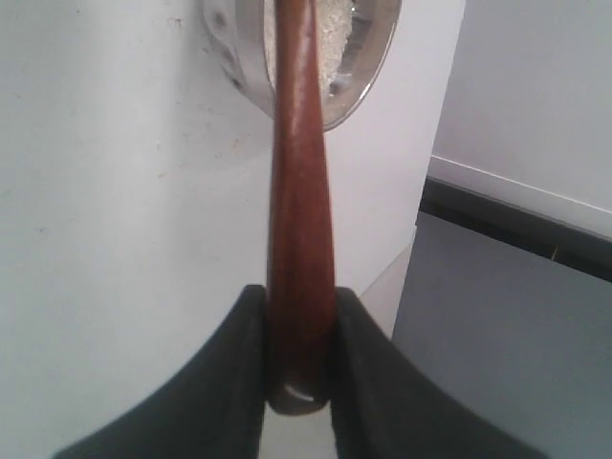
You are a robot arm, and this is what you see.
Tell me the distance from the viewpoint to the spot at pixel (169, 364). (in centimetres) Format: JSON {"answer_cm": 33.8}
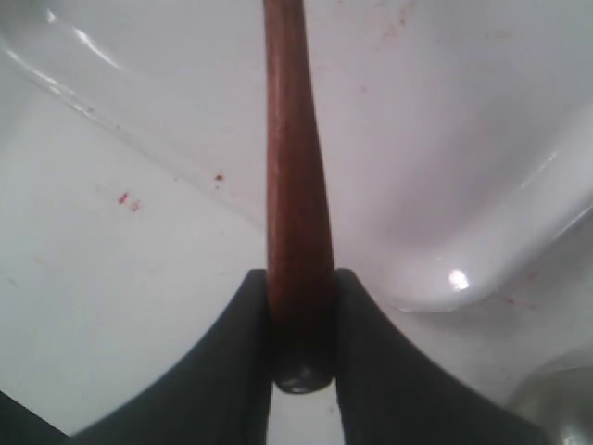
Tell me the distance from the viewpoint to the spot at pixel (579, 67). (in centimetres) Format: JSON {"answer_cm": 12.1}
